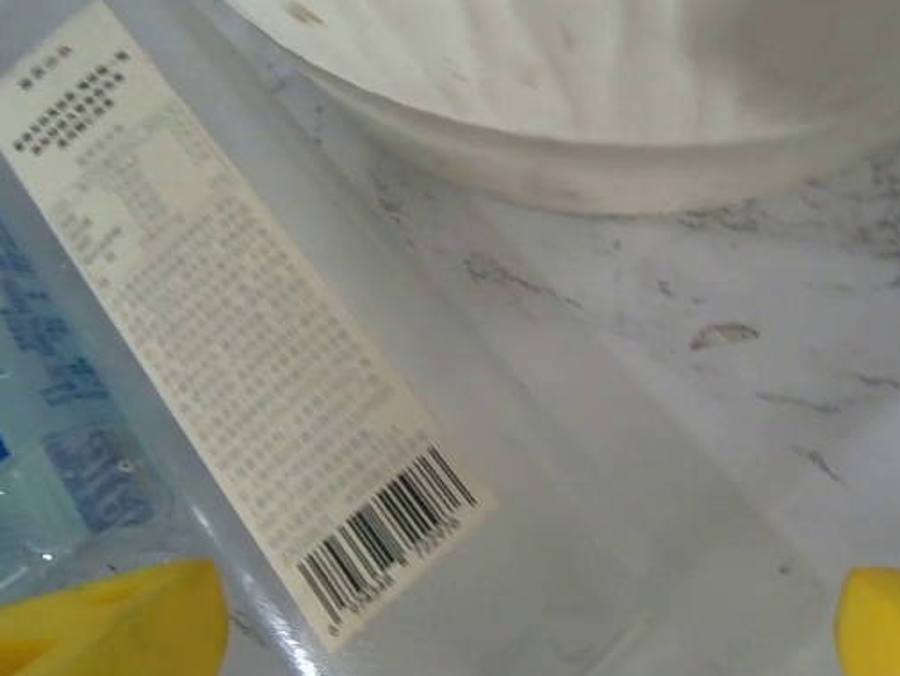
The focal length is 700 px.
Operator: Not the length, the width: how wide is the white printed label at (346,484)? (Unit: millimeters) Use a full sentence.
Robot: The white printed label at (346,484) measures 33 mm across.
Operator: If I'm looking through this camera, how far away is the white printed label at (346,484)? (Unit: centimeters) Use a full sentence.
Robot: The white printed label at (346,484) sits 10.5 cm from the camera.
